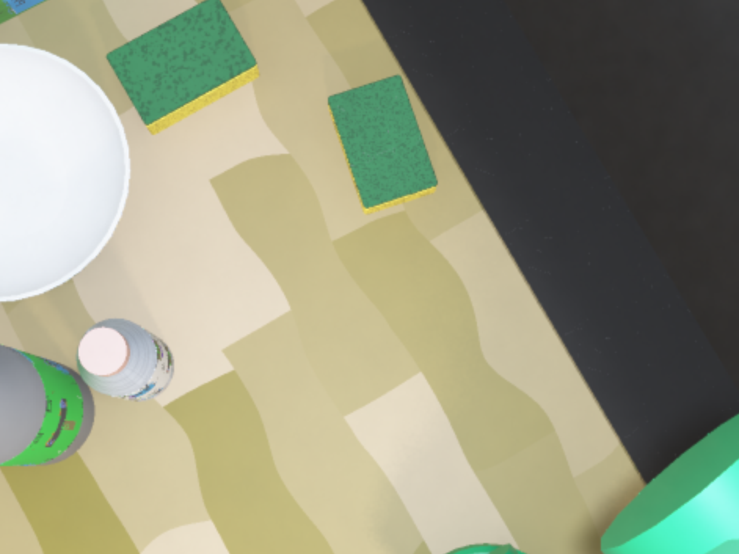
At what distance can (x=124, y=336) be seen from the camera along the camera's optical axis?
843 mm

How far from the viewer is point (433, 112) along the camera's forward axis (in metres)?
1.712

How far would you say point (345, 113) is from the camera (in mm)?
957

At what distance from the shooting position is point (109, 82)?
99.0cm

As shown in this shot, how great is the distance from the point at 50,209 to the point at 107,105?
3.84 inches

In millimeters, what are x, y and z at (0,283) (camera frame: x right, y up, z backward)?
(-265, -5, -944)

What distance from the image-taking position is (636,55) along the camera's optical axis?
4.538 feet

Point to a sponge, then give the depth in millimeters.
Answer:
(382,145), 954 millimeters

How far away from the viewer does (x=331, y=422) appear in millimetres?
957

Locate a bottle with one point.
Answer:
(124, 360)

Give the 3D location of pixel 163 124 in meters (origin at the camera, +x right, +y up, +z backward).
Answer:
(-0.152, 0.113, -0.972)

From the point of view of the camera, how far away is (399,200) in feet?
3.151

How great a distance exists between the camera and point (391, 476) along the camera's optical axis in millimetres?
952
